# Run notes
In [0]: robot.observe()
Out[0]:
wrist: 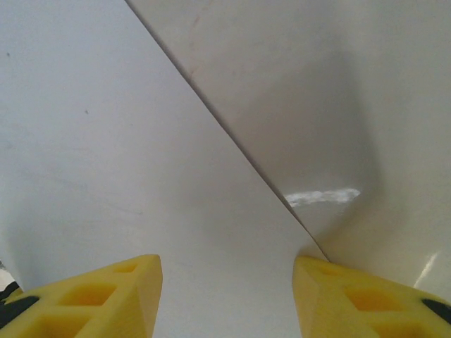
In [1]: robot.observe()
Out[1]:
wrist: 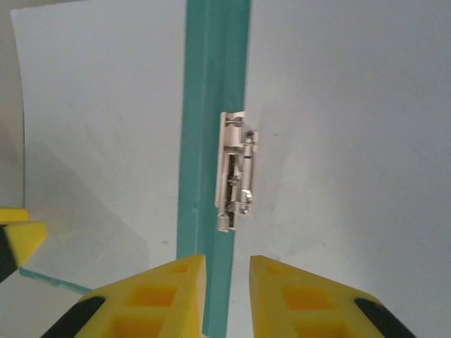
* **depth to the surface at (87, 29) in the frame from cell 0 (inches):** 3.3
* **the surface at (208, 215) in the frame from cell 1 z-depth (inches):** 9.6
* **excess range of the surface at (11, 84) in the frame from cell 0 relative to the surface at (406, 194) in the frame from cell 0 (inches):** 2.5
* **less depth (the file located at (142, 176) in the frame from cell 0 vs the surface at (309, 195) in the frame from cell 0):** surface at (309, 195) in the frame from cell 0
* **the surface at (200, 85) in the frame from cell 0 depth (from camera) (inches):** 2.9
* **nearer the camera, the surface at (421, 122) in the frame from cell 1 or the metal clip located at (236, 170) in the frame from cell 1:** surface at (421, 122) in the frame from cell 1
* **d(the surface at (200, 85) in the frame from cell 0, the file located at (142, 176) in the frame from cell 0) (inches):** 2.0
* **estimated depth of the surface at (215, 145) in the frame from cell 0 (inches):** 3.2
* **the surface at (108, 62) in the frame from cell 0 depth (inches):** 3.5
